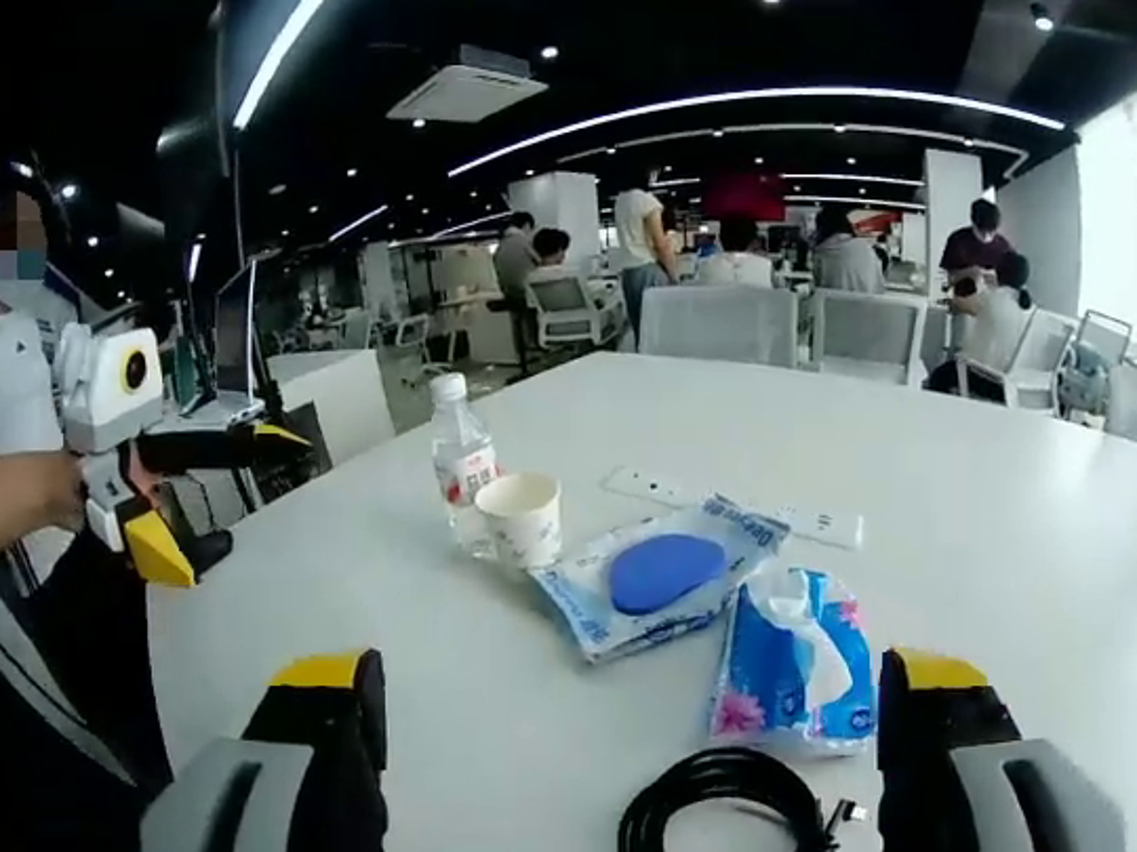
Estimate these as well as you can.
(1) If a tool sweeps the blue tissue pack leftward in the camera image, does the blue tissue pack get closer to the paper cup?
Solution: yes
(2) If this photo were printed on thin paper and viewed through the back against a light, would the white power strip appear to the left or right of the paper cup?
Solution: left
